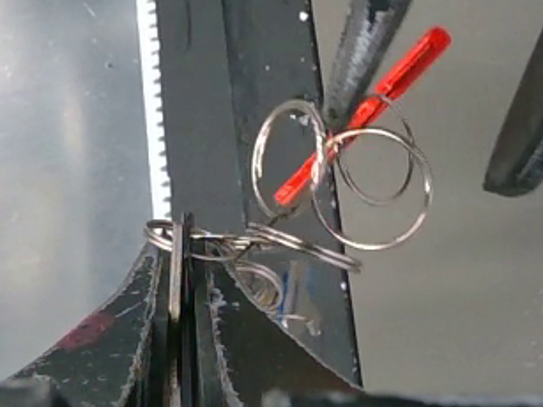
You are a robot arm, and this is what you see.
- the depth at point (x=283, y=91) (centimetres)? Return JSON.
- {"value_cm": 47.7}
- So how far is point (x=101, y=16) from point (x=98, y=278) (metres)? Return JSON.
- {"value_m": 0.201}
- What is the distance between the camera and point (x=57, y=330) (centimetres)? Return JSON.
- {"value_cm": 50.4}
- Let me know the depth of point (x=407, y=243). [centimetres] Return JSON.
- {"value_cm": 44.9}
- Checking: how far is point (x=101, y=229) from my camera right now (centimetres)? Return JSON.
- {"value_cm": 50.2}
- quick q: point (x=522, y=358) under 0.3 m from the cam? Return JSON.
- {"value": false}
